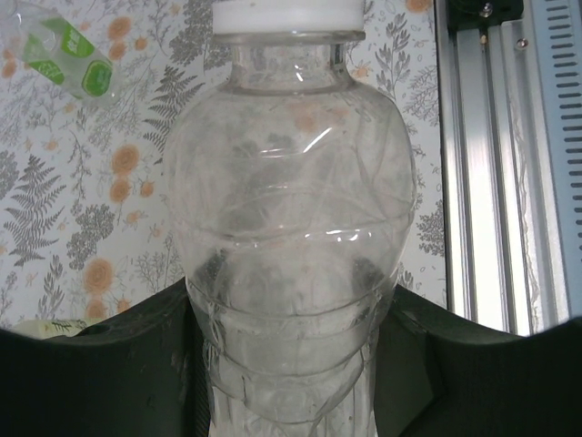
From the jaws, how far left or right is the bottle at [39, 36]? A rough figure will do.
left: 11 inches
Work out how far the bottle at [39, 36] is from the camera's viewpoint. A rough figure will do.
about 15 inches
